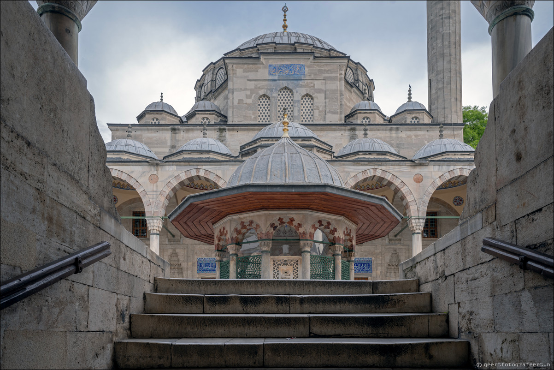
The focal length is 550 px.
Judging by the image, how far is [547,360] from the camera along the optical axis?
3023 mm

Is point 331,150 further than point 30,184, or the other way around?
point 331,150

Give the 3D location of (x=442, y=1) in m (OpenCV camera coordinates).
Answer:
(8.68, -9.60, 28.56)

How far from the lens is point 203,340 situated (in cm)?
428

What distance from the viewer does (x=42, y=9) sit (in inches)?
205

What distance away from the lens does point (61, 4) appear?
525 cm

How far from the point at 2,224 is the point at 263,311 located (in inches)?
107

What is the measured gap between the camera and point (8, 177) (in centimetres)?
266

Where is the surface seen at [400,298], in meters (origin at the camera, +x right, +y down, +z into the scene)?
(1.12, 1.03, 4.95)

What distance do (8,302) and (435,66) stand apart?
93.7 ft

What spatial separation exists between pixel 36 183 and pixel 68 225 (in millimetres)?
514

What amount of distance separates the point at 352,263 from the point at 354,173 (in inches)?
375

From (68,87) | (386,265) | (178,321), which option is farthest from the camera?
(386,265)

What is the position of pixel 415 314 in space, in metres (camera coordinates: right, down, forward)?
(1.16, 1.09, 4.58)

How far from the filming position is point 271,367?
158 inches

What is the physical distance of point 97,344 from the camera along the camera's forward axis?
3.74m

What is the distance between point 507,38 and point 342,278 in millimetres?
5832

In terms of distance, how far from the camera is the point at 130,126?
80.5 feet

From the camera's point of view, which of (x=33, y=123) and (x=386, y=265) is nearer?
(x=33, y=123)

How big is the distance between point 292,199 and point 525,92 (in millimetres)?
6465

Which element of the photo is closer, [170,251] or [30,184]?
[30,184]

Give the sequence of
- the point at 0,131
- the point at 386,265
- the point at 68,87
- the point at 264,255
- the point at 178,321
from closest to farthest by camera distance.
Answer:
the point at 0,131
the point at 68,87
the point at 178,321
the point at 264,255
the point at 386,265

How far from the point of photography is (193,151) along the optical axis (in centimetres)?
2145
